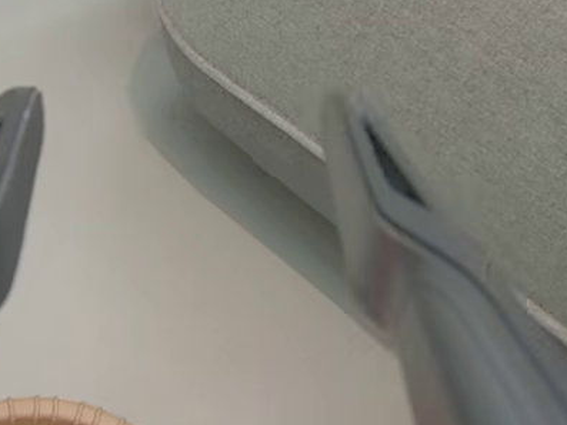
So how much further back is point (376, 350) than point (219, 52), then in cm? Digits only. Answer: 7.3
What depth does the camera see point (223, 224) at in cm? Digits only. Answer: 51.2
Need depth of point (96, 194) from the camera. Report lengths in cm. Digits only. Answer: 48.8
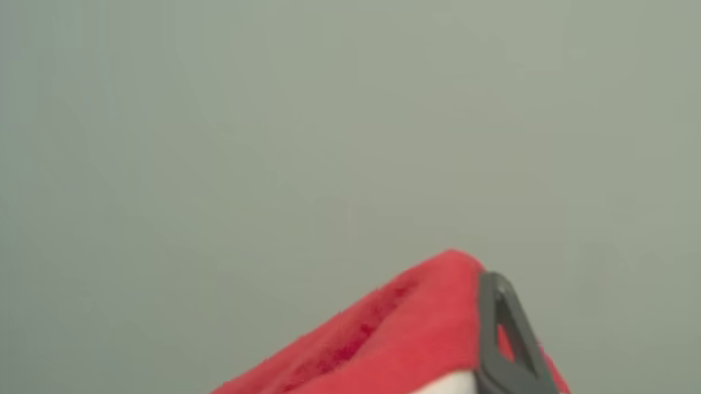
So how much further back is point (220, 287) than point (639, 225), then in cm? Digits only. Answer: 12.5
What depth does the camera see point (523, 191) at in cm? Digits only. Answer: 57.4
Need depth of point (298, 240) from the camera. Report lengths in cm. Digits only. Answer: 64.3
